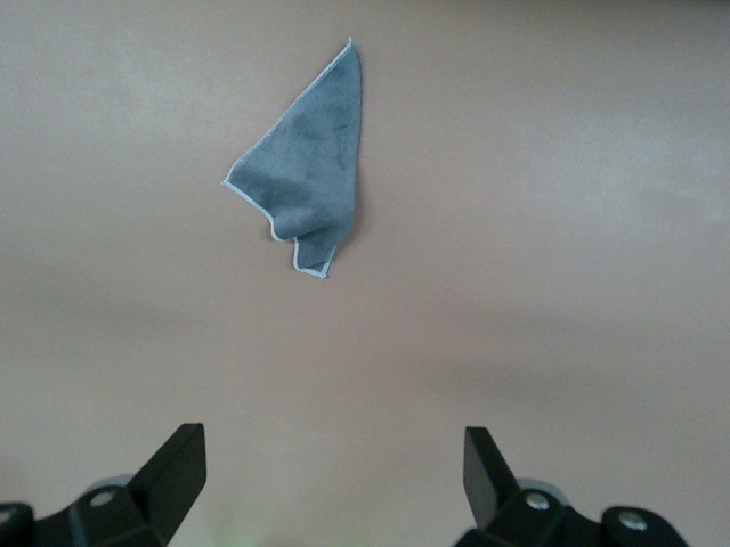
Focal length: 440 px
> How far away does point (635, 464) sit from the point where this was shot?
63.7 centimetres
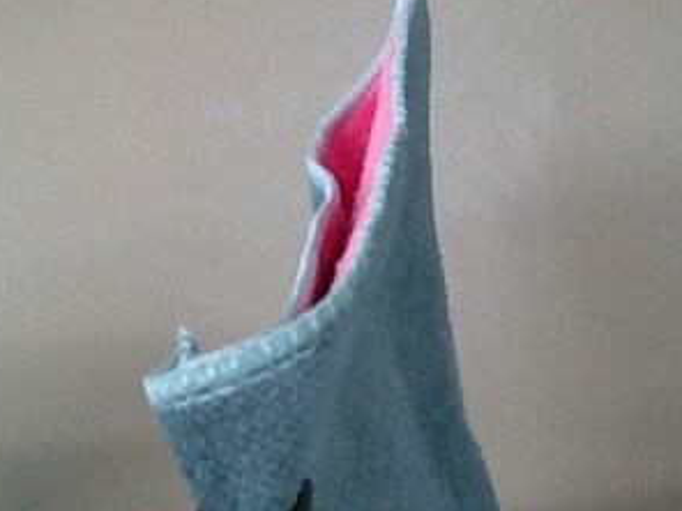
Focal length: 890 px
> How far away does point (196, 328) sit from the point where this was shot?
52.6 centimetres
